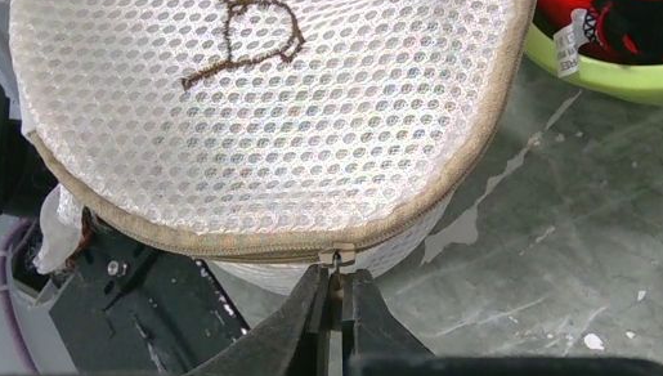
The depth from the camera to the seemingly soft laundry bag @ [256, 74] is 16.4 cm.
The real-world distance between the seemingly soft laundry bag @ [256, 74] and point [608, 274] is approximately 17.8 cm.
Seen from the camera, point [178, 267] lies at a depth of 37.1 cm.
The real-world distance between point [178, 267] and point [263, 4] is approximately 24.0 cm.
